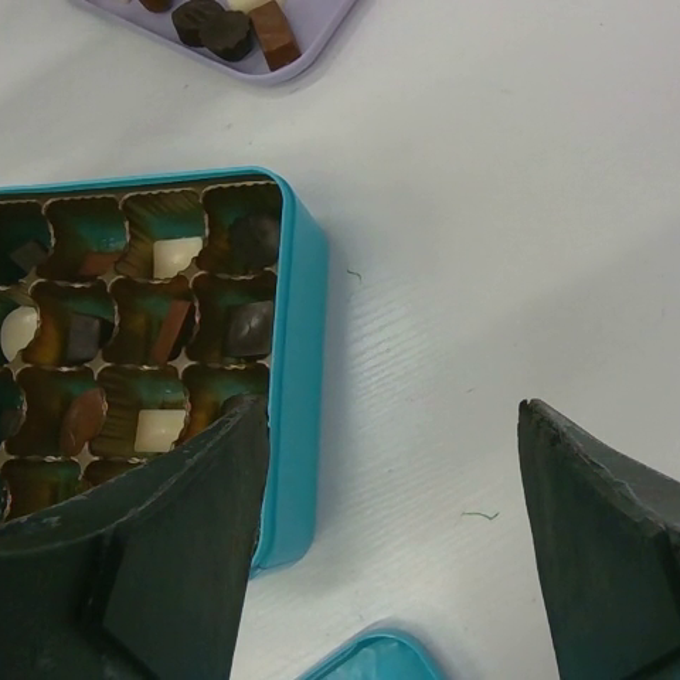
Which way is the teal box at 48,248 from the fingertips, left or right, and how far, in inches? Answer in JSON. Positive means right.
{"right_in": -7.2}

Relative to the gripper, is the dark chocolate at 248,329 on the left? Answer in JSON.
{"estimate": true}

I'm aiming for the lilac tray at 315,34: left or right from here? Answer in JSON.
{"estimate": "left"}

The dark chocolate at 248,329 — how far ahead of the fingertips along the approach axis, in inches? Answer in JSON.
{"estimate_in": 4.1}

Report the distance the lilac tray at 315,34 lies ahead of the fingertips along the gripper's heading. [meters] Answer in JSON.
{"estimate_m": 0.287}

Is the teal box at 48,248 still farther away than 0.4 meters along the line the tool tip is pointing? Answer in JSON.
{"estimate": false}

